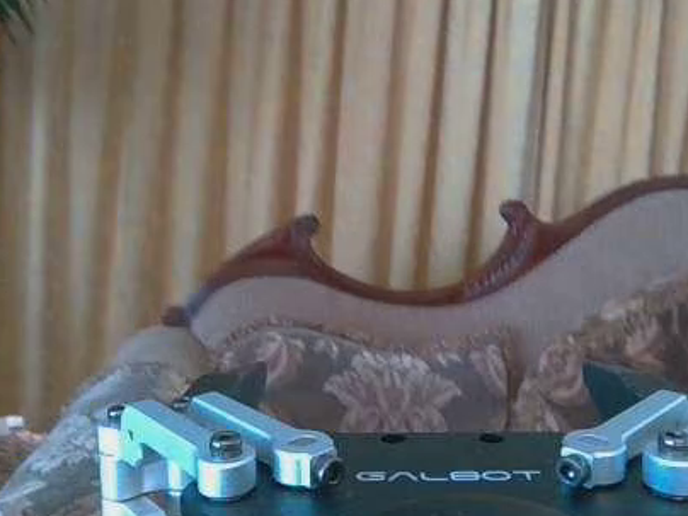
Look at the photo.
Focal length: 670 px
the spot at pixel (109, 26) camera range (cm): 212.3
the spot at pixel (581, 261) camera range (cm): 177.7
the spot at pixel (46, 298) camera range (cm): 223.6
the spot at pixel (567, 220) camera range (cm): 181.8
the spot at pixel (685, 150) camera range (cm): 235.5
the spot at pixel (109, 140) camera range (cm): 219.1
